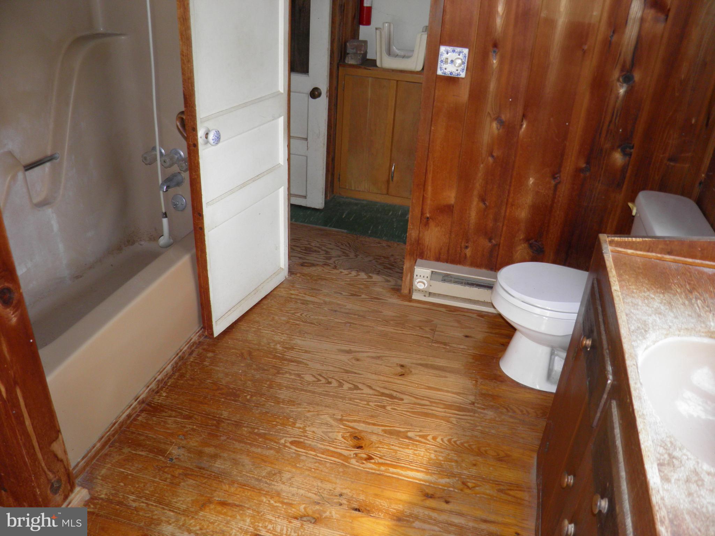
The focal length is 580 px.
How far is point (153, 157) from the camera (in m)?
2.810
